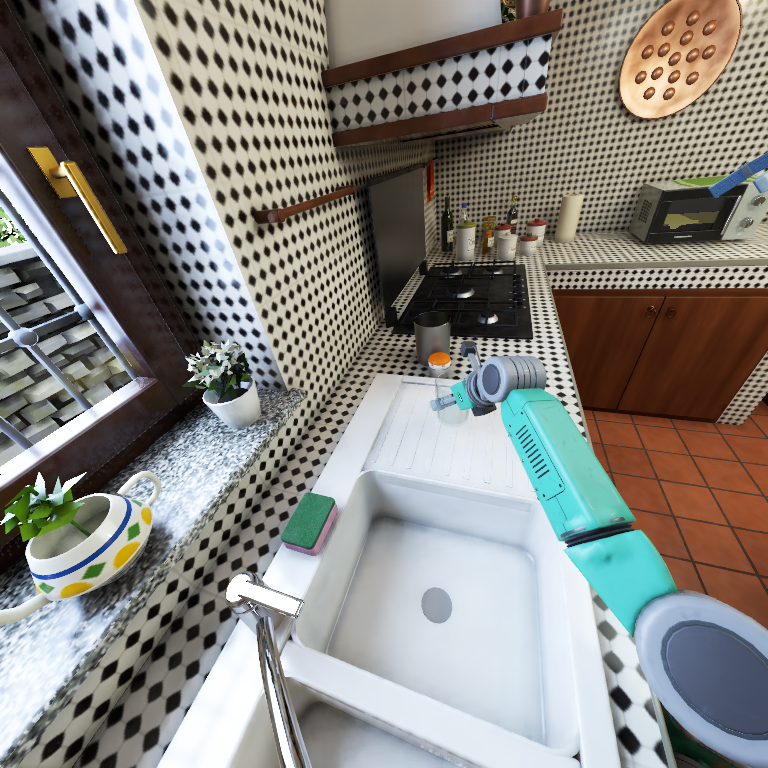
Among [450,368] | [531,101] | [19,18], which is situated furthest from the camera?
[450,368]

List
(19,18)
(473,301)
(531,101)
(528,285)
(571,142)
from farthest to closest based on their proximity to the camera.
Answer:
(571,142), (528,285), (473,301), (531,101), (19,18)

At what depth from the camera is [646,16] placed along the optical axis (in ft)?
4.464

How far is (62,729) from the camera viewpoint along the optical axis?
0.356m

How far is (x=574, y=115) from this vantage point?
1.609m

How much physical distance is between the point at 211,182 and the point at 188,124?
6.9 centimetres

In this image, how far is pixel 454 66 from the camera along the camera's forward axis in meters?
0.643

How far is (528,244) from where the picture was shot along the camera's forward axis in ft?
5.407

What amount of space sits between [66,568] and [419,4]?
3.761 ft

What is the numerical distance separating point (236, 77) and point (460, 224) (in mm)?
1392

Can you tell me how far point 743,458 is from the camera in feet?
5.160

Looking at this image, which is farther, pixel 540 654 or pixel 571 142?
pixel 571 142

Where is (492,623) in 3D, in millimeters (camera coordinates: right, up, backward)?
(199, -439, -562)

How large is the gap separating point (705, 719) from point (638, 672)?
19.0 cm

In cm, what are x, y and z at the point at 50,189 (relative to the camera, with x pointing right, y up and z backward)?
(-47.1, 27.5, -43.3)

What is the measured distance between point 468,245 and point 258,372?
4.761 ft

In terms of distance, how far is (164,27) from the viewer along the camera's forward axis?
0.390 m

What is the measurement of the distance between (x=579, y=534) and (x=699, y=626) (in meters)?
0.099

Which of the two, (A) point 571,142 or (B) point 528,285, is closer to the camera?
(B) point 528,285

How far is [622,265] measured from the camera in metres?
1.447

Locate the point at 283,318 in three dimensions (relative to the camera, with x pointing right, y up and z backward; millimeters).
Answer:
(-218, 142, -665)

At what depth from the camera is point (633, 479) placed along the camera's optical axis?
1.555 meters

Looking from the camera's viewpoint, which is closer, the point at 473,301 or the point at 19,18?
the point at 19,18
